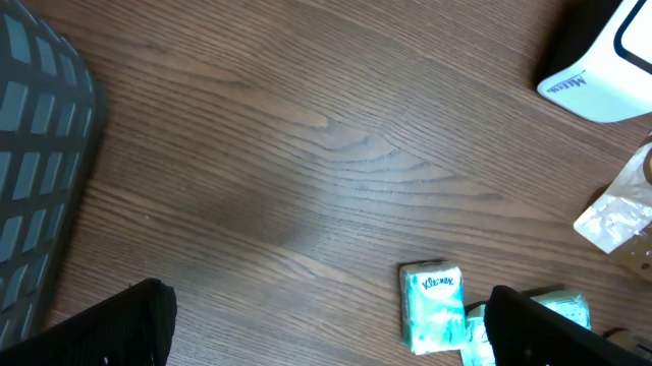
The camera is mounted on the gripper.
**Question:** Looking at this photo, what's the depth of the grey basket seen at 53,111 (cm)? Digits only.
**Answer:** 18.5

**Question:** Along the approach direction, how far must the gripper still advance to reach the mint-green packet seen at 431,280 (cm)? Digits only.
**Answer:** 15.0

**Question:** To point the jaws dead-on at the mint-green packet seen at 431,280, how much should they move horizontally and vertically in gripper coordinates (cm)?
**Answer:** 9.1 to the right / 12.9 down

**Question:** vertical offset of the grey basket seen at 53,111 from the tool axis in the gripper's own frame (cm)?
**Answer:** 2.8 up

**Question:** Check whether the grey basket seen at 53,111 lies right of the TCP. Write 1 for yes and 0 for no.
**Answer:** 0

